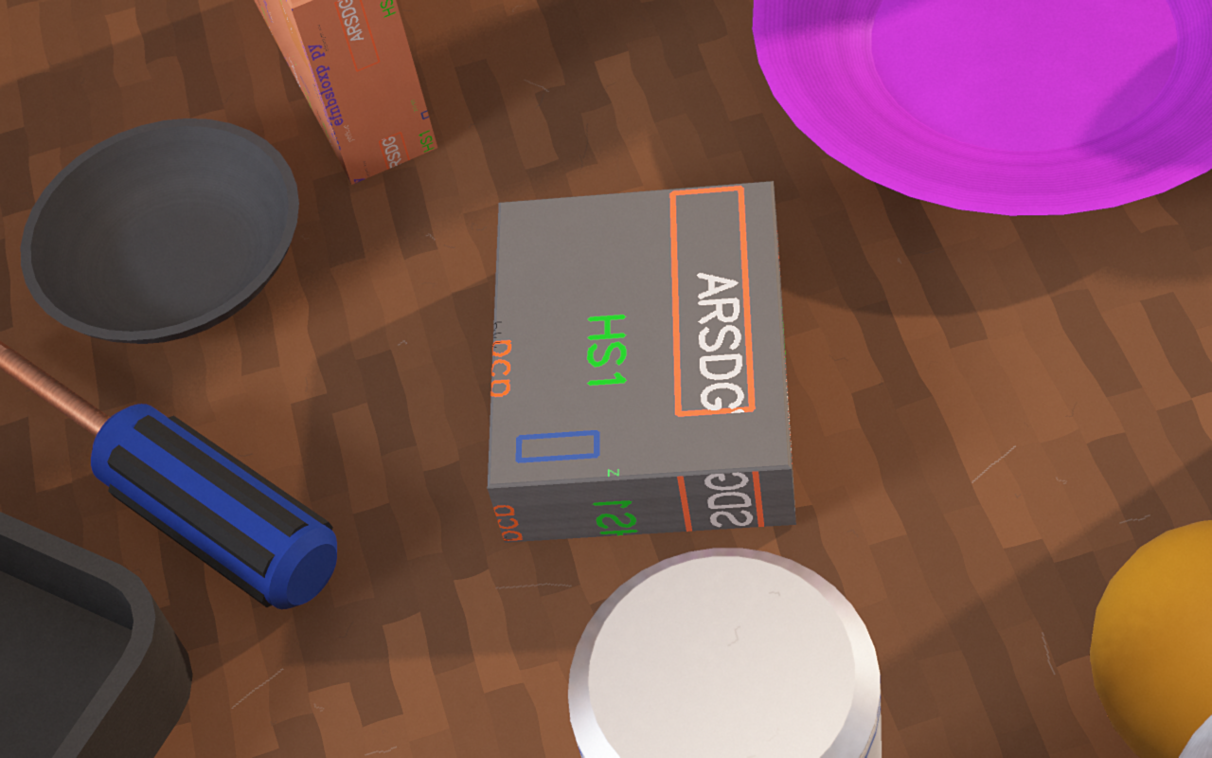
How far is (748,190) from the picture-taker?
533 mm

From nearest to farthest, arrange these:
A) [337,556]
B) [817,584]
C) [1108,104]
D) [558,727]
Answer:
[817,584] → [558,727] → [337,556] → [1108,104]

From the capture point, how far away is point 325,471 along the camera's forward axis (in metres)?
0.532

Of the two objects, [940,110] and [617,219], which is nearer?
[617,219]

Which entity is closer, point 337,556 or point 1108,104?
point 337,556

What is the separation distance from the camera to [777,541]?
503 mm

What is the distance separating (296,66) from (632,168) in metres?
0.105

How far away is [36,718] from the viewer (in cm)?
49.6

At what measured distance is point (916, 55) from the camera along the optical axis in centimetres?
58.6

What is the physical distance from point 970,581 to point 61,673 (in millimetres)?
228

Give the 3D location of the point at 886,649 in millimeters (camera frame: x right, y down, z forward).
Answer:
(68, 65, 483)

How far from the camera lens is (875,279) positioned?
21.51 inches

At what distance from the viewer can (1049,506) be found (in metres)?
0.500

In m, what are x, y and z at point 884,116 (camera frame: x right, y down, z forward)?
(0.079, -0.075, 0.568)

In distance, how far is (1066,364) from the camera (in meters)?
0.523

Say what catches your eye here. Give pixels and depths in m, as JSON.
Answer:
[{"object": "box", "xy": [639, 365], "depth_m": 0.505}]

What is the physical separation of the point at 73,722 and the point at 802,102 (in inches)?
10.15

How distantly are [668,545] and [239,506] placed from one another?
0.108m
